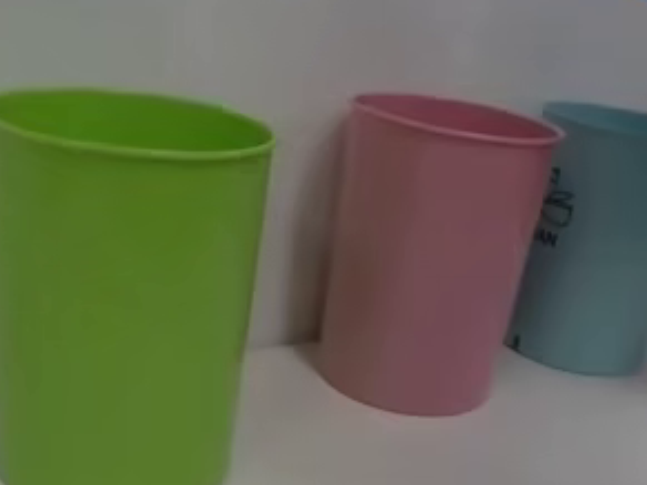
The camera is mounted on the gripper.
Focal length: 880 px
1. Suppose the arm on whichever side of the frame is closer handles the pink bin seen at <434, 232>. Is that the right-side arm?
yes
2. With columns numbered from the left edge, is the column shift that would bring the lime green bin seen at <123, 270> to the centre positive or negative?
positive
